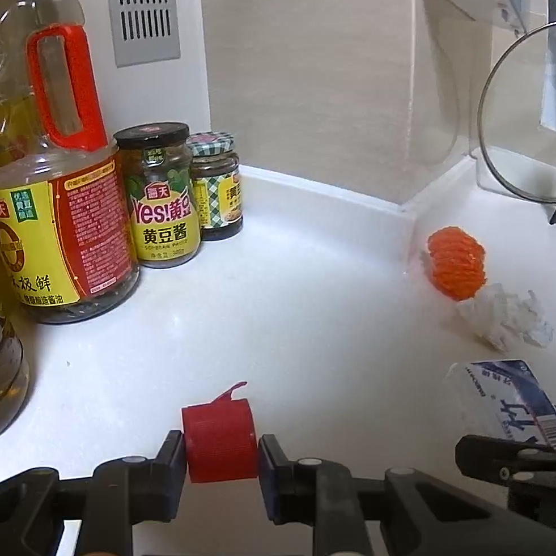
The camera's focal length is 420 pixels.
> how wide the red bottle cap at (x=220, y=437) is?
0.025 m
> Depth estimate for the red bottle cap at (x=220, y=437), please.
0.149 m
